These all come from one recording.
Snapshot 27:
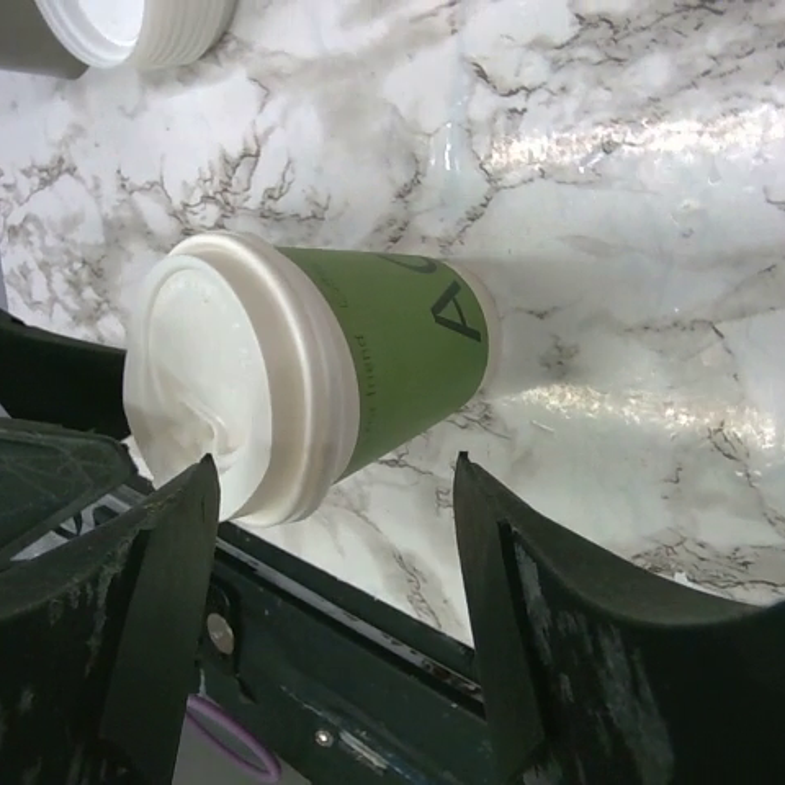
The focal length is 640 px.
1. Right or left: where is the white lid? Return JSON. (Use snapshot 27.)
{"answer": "left"}
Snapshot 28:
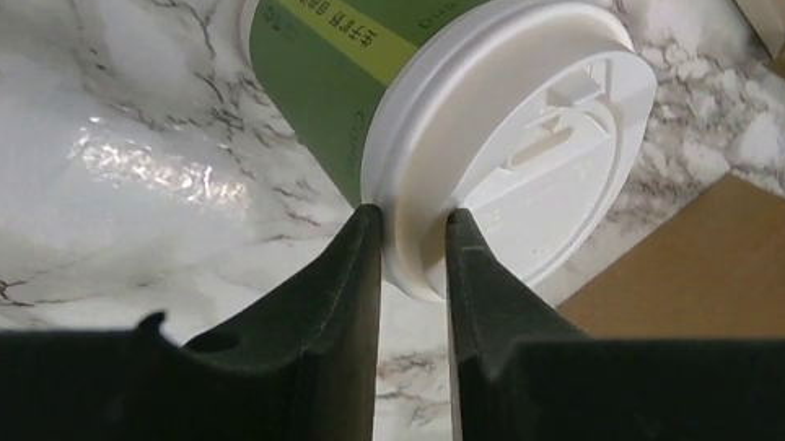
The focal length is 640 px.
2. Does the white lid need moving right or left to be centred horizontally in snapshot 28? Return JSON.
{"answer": "left"}
